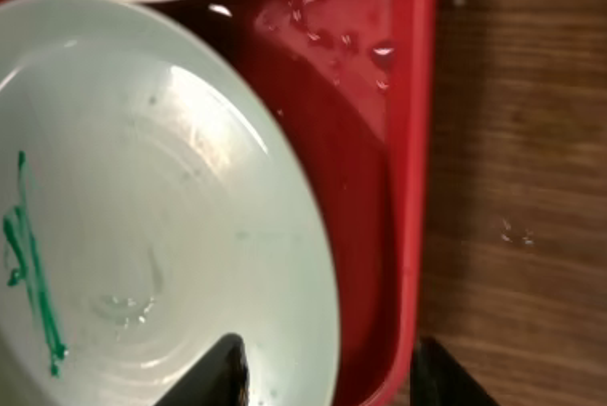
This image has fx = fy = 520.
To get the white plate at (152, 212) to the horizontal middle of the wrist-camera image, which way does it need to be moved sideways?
right
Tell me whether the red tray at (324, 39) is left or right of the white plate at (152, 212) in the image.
right
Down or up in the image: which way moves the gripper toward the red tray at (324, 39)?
up
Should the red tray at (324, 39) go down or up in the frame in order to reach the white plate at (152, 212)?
down
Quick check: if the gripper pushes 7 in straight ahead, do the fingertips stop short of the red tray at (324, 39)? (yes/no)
no
